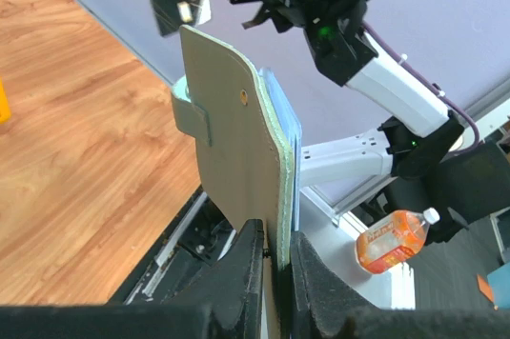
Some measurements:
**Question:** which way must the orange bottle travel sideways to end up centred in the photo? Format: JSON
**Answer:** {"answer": "left"}

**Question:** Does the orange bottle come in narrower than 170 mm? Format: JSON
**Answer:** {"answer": true}

